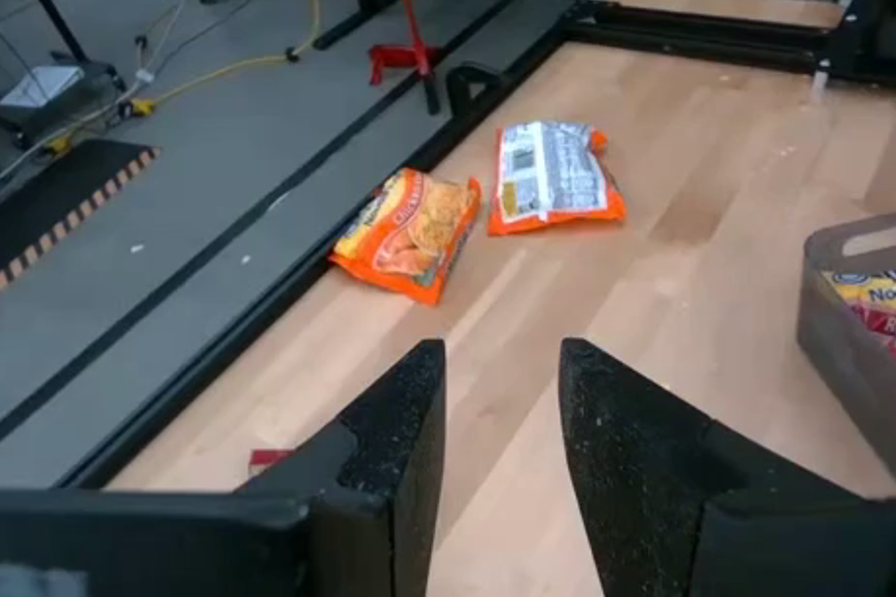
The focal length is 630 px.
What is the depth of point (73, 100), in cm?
285.3
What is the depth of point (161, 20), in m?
3.544
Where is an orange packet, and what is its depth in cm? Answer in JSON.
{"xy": [399, 246], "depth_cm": 55.4}
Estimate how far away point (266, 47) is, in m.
3.026
